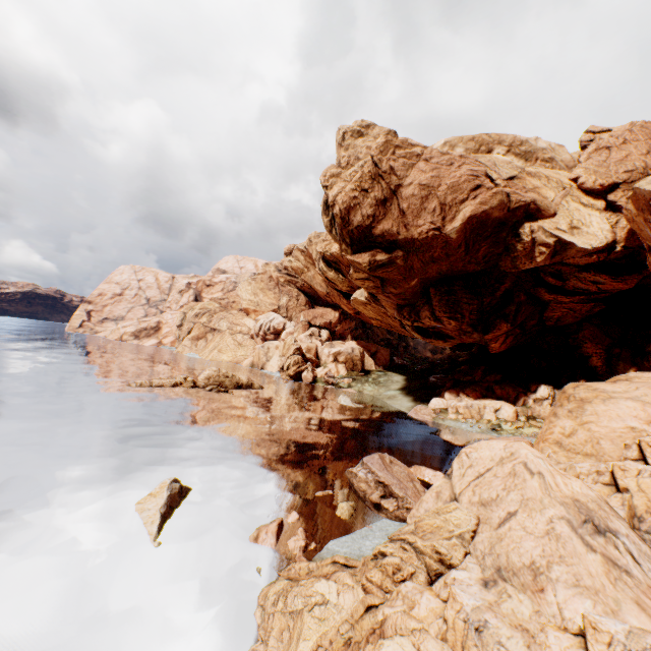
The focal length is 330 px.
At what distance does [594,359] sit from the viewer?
138 ft

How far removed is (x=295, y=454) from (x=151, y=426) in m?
11.1

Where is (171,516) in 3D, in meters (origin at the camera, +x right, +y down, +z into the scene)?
(-6.37, 7.89, 13.46)

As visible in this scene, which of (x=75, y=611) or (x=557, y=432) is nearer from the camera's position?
(x=75, y=611)

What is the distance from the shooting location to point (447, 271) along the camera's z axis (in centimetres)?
3975

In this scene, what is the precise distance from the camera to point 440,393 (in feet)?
165

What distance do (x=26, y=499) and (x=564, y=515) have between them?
18514mm

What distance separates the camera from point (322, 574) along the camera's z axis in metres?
8.63

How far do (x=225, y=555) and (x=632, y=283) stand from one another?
151 ft

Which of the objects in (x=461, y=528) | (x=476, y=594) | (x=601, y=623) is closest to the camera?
(x=601, y=623)

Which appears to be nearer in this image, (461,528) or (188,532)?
(461,528)

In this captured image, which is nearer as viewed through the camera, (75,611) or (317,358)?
(75,611)

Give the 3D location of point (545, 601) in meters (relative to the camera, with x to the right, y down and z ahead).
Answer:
(4.18, 5.25, 6.18)

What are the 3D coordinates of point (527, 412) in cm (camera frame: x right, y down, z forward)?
(2615, 1126, 4216)

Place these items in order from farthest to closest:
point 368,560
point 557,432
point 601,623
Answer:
point 557,432, point 368,560, point 601,623

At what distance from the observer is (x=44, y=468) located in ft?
52.2

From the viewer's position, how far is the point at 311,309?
3081 inches

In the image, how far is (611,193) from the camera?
3366cm

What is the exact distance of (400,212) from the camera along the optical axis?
35.8 m

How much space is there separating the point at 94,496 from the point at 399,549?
1343 cm

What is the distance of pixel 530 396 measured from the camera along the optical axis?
42562 mm

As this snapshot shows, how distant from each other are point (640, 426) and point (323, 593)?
32.8 feet

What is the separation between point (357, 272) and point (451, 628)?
39154mm
